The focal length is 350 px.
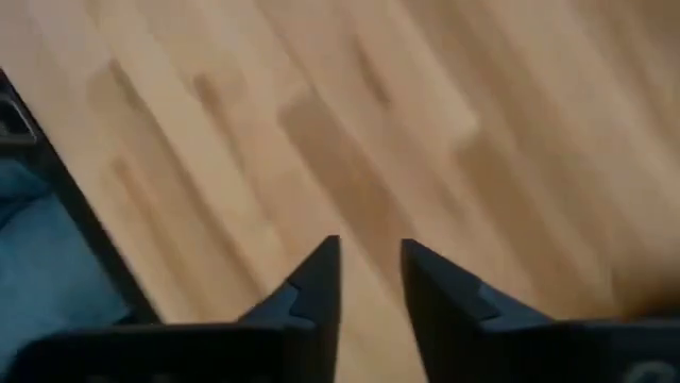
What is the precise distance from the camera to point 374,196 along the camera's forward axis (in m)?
0.28

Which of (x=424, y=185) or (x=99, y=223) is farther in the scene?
(x=99, y=223)

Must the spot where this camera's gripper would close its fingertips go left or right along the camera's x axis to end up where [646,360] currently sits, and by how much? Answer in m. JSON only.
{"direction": "right", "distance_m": 0.021}

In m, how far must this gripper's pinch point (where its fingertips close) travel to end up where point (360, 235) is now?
0.18

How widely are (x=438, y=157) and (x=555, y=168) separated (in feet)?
0.29

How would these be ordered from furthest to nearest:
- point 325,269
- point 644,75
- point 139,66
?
point 139,66 > point 644,75 > point 325,269

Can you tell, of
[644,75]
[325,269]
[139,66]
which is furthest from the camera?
[139,66]

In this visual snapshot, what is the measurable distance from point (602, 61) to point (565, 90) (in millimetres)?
33

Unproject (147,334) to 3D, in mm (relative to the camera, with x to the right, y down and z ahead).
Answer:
(-20, 14, 34)

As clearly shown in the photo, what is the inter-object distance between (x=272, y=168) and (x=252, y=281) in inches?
3.91

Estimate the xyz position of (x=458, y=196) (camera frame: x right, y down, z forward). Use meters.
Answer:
(0.089, 0.002, 0.273)

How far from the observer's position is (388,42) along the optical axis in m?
0.27

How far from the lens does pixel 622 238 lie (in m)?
0.26

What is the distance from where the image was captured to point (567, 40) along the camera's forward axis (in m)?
0.26

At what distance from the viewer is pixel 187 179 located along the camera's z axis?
0.988ft

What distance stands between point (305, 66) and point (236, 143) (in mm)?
87

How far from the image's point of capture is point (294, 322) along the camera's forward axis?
5.8cm

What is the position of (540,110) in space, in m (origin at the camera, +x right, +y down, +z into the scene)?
(0.149, -0.064, 0.263)

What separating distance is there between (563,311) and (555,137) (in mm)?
135

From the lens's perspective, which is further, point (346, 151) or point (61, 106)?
point (61, 106)

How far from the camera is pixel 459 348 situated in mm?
65

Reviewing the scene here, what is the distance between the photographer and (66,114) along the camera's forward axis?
313mm

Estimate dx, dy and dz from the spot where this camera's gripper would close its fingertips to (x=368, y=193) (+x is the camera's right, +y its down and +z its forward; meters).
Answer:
(0.008, -0.019, 0.173)

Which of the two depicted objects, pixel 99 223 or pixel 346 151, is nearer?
pixel 346 151

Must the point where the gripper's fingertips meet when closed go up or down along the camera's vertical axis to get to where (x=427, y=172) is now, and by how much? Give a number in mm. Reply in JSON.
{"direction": "up", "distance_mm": 35}

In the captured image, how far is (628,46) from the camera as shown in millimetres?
253

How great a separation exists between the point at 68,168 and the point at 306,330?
1.201 ft
